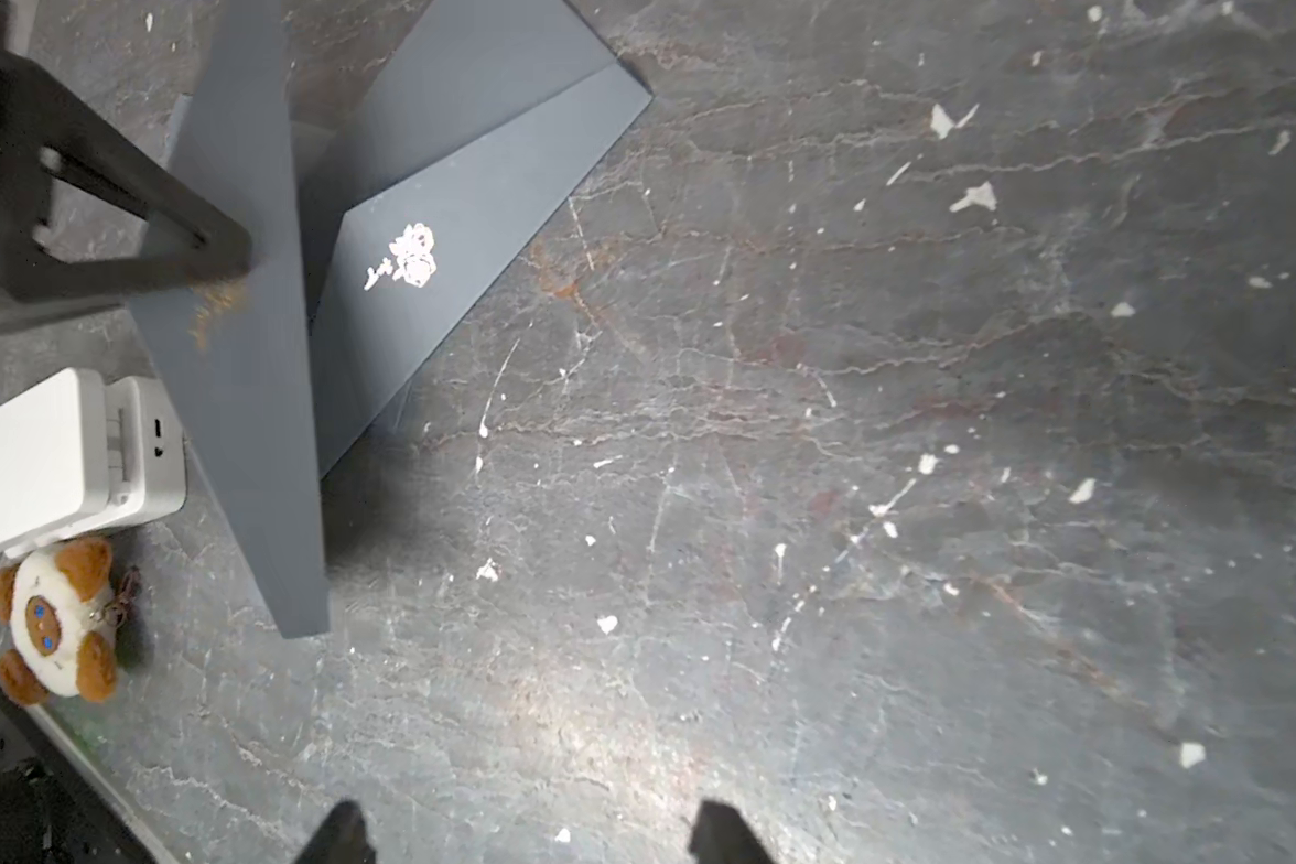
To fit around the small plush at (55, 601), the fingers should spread 6 centimeters.
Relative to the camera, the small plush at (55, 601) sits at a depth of 37 centimeters.
